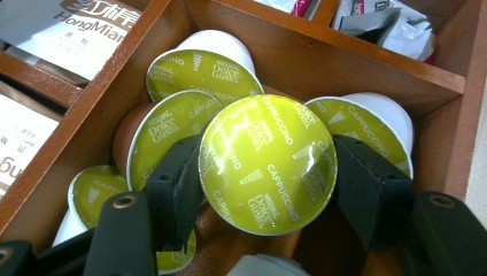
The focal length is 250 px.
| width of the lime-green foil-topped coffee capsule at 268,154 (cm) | 5 |
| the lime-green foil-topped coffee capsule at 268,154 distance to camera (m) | 0.08 |
